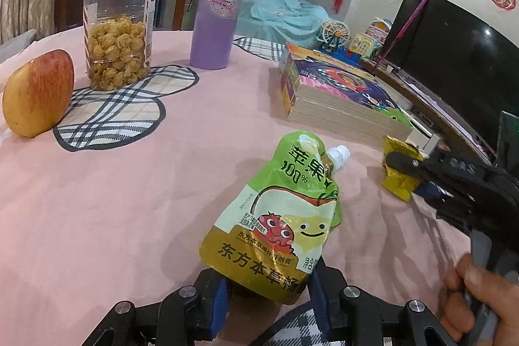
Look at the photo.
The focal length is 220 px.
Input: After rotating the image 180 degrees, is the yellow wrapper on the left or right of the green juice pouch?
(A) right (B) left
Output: B
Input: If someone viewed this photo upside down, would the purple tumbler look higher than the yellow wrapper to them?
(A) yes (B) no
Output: B
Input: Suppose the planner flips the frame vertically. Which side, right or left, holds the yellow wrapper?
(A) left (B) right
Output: B
